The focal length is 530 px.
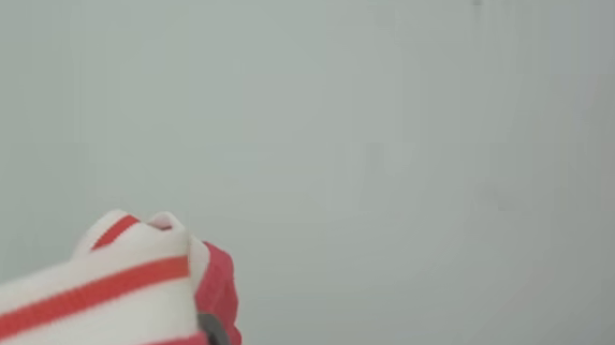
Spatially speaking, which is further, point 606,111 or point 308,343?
point 308,343

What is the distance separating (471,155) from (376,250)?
0.114m

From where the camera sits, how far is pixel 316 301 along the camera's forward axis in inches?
21.39

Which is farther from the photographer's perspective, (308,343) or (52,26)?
(308,343)

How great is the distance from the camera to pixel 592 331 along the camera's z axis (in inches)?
20.62

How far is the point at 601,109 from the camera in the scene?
18.66 inches

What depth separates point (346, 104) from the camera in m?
0.490

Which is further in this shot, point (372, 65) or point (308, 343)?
point (308, 343)

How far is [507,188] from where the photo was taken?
1.627 feet

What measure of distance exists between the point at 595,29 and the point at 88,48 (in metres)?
0.411

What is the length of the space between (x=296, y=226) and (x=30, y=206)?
0.298 m

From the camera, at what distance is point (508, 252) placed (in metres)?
0.511

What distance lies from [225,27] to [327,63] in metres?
0.092

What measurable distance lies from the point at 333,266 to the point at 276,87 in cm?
17.9

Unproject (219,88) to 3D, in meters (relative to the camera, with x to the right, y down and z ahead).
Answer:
(-0.082, -0.076, 0.495)

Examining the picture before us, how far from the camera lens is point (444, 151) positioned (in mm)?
493

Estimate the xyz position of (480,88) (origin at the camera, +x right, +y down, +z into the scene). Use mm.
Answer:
(131, -62, 477)

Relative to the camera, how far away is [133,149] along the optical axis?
51.7 cm

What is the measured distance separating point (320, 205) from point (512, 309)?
0.205 meters

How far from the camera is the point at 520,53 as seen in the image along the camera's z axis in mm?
468

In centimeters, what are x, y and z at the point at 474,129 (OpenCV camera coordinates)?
(13.2, -3.2, 48.6)
